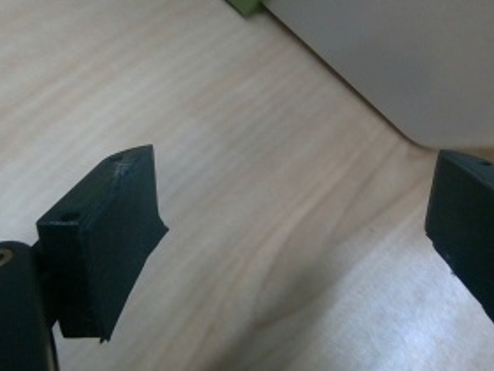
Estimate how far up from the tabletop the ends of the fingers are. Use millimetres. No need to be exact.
28
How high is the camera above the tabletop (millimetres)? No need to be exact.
131
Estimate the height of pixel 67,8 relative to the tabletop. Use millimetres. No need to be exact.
0
